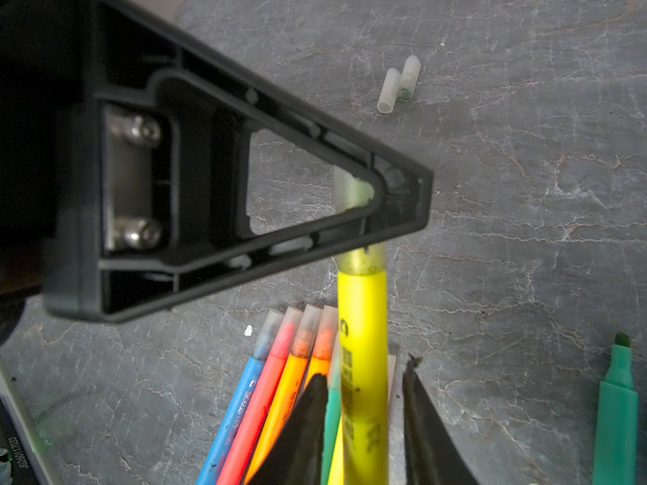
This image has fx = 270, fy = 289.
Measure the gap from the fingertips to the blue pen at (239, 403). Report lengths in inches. 6.3in.
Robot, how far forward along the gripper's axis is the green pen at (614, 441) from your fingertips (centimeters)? 1.4cm.
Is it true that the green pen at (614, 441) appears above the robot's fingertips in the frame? No.
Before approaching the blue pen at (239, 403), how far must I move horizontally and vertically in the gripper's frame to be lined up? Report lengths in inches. Left 3.5in, down 4.4in.
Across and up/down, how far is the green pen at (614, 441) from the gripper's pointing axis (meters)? Right 0.126m, down 0.060m.
